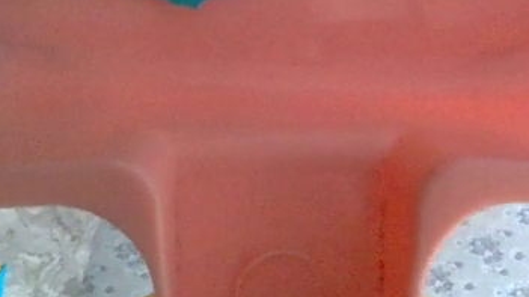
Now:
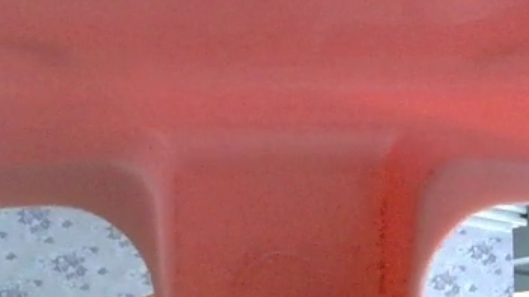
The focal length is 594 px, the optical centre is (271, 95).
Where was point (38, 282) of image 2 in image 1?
hidden
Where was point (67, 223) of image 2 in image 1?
hidden
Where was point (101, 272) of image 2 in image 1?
hidden
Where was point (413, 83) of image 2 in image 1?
moved
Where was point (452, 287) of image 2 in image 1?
out of view
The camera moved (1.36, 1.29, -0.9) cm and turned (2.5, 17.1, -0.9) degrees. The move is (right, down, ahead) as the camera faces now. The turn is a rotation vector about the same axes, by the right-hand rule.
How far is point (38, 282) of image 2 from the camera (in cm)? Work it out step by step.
In image 1: hidden, so can't triangulate
Depth by eye ≈ 82.3 cm
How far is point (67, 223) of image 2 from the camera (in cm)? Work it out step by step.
In image 1: hidden, so can't triangulate
Depth by eye ≈ 86.0 cm
